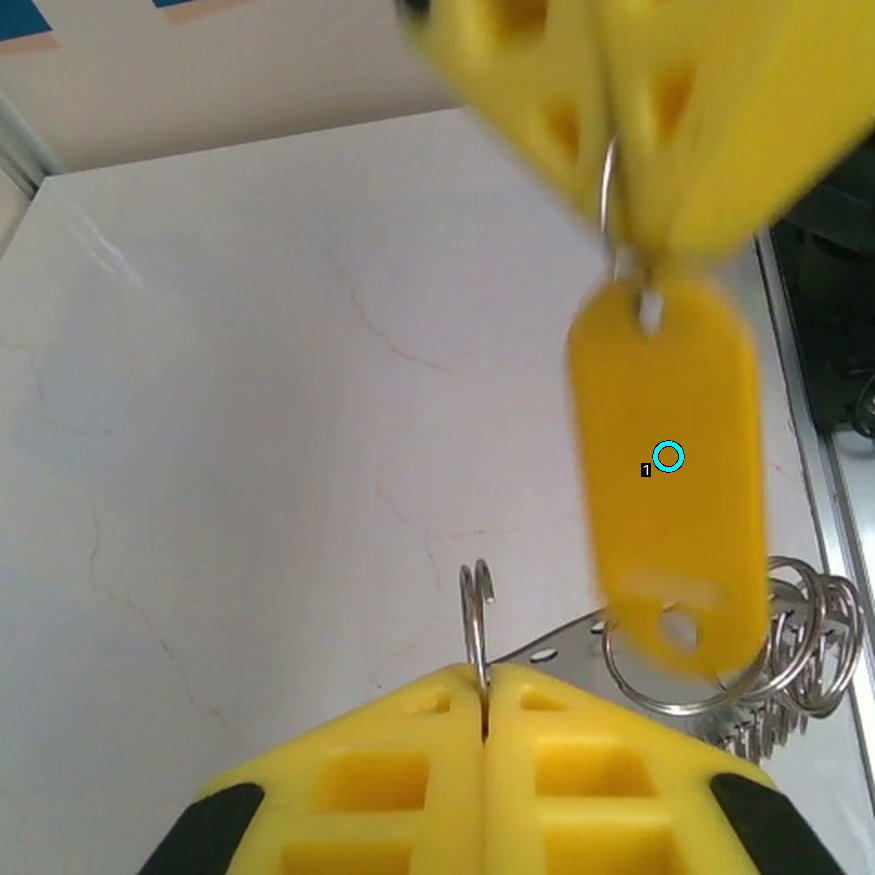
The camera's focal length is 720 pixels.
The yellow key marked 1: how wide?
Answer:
0.8 inches
